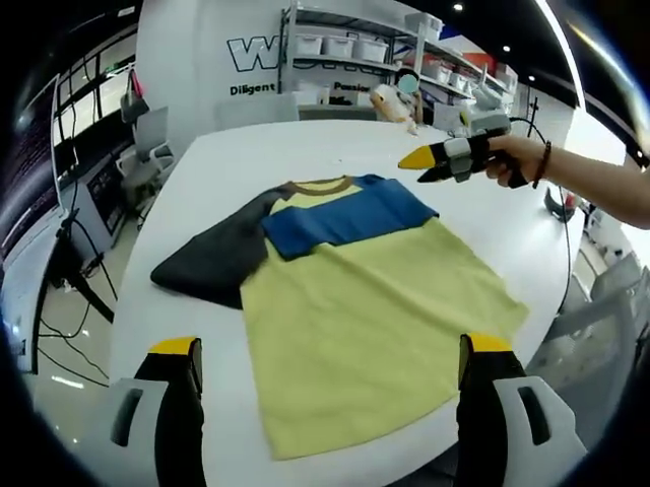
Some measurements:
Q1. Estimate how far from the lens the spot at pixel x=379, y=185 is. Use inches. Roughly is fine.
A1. That's 17 in.

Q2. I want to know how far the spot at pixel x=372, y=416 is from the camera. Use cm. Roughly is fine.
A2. I'd estimate 14 cm.

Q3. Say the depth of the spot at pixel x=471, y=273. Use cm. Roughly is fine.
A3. Around 27 cm.

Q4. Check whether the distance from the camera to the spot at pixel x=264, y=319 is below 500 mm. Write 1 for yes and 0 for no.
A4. 1

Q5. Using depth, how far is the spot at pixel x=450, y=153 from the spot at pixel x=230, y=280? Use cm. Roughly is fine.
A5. Around 31 cm, point to point.

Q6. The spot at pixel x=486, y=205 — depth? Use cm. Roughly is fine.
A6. It's about 45 cm away.

